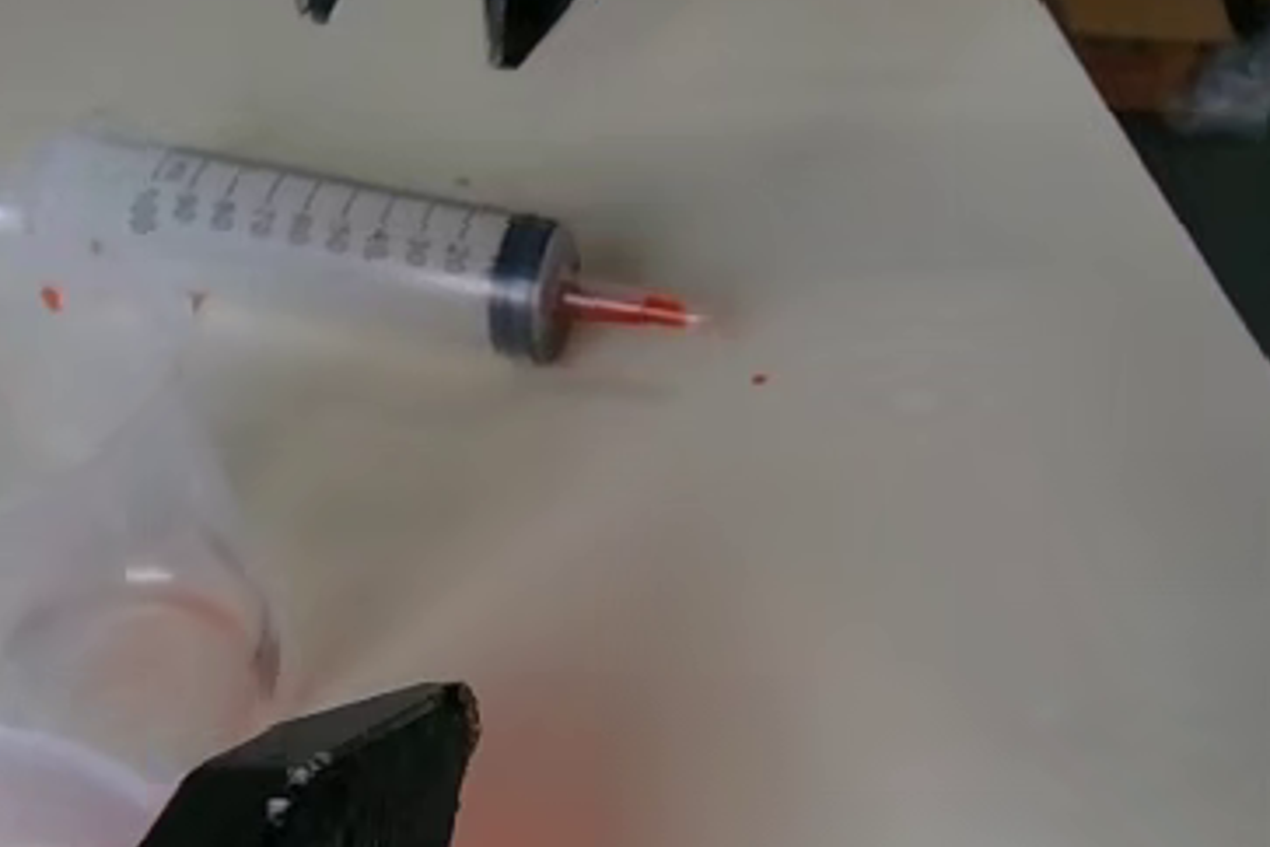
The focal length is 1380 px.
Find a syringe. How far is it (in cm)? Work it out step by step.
Pixel: (495, 267)
Edges: (47, 154), (678, 328)
Size in the image = √((678 - 47)² + (328 - 154)²) = 655 px
Real size ≈ 16.1 cm
Distance = focal length · real size / size in the image = 1380 · 16.1 / 655 = 33.9 cm
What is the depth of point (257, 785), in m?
0.07
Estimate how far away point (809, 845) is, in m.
0.26
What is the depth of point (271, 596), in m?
0.29
